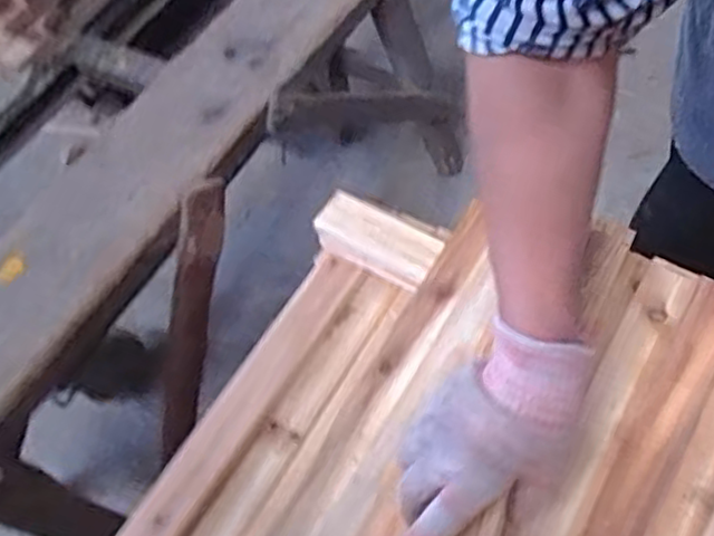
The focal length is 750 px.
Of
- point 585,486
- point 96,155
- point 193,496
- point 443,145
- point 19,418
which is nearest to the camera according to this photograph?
point 585,486

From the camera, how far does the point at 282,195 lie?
140.7cm

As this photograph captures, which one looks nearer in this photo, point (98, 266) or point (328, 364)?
point (328, 364)

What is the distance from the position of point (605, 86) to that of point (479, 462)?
238mm

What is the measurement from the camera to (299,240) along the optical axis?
4.516ft

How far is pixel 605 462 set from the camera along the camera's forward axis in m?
0.530

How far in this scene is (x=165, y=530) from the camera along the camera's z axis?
64.8cm

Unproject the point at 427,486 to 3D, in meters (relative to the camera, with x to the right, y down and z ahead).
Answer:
(0.048, 0.142, 0.490)

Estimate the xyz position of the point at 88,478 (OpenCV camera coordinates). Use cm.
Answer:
(-39.1, 31.6, 121.7)

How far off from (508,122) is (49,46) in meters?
1.157

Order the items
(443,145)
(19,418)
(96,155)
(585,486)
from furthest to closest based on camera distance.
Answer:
(443,145) > (96,155) > (19,418) > (585,486)

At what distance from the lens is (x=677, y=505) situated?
0.507 meters

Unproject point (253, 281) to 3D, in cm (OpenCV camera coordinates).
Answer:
(-16.9, 2.4, 134.7)

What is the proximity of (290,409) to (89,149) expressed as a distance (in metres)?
0.406

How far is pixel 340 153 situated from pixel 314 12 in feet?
1.599

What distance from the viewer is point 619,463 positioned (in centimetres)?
52.8

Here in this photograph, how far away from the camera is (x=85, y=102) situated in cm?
156.3

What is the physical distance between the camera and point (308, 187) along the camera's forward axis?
1413 millimetres

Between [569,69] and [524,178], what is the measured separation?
0.066 meters

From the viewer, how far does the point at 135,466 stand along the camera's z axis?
1.231 metres

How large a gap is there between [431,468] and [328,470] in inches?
4.80

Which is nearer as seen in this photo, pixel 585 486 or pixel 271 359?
pixel 585 486
